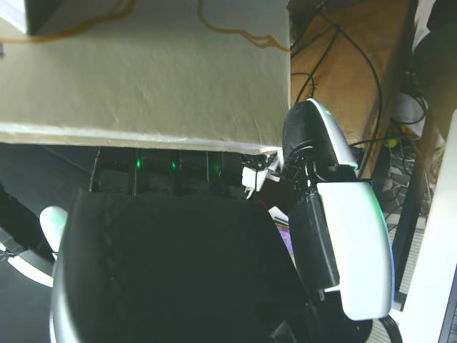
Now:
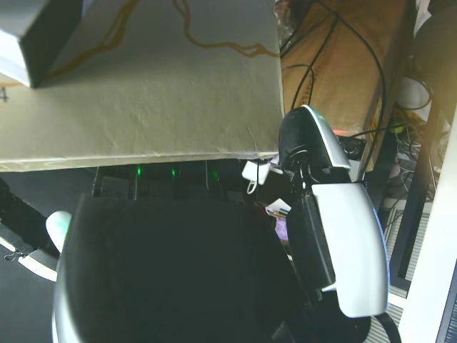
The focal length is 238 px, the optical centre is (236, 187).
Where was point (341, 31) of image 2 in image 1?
[341, 43]
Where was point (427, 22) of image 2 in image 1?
[426, 38]
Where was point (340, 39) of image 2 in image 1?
[340, 51]
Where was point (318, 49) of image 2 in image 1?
[319, 60]
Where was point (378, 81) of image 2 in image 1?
[377, 93]
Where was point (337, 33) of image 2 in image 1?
[337, 45]
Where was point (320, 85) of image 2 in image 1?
[320, 94]
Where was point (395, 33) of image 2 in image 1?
[394, 48]
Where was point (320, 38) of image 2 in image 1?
[320, 49]
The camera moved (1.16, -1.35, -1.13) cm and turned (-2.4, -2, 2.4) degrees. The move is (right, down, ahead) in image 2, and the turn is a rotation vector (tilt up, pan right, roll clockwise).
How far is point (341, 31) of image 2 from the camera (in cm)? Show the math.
Match in image 1: (341, 43)
Lens distortion: small
Corrected for the turn = (341, 43) rotated by (2.4, 2, -2.4) degrees = (348, 22)
Parallax in y = 22 - 31 = -9 px, too small to triangulate
Depth by eye ~ 62.0 cm
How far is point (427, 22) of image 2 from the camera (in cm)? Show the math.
Match in image 1: (426, 38)
Lens distortion: too large to triangulate
Depth by eye ~ 49.4 cm
